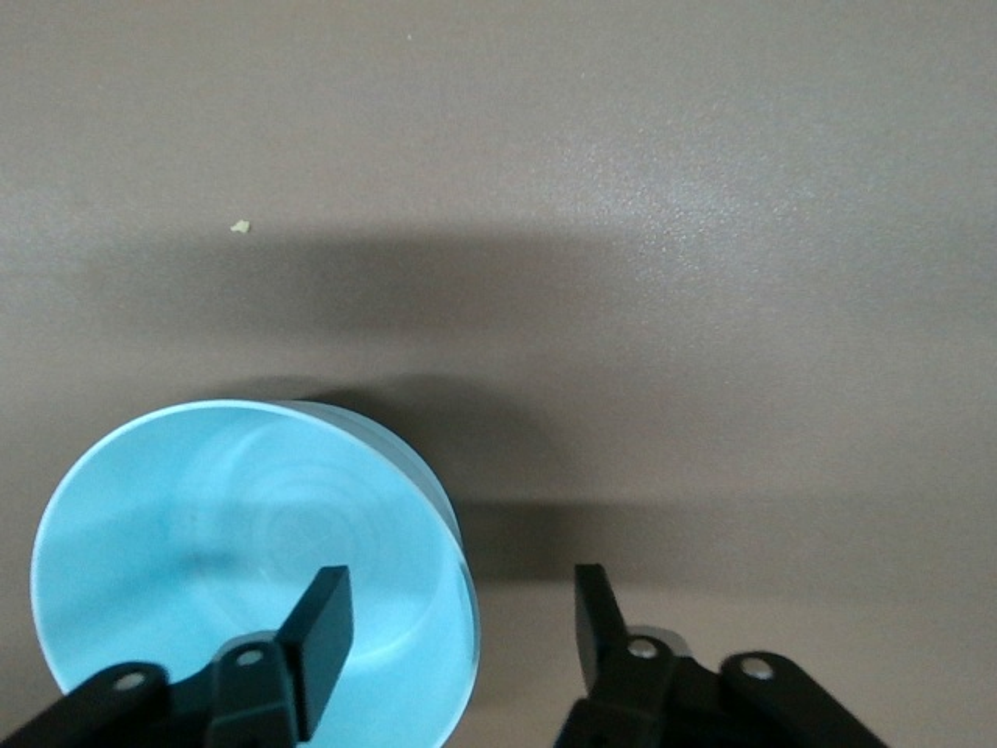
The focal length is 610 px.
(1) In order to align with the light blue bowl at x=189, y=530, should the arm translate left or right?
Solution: left
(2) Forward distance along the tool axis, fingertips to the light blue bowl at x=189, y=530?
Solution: about 41 mm
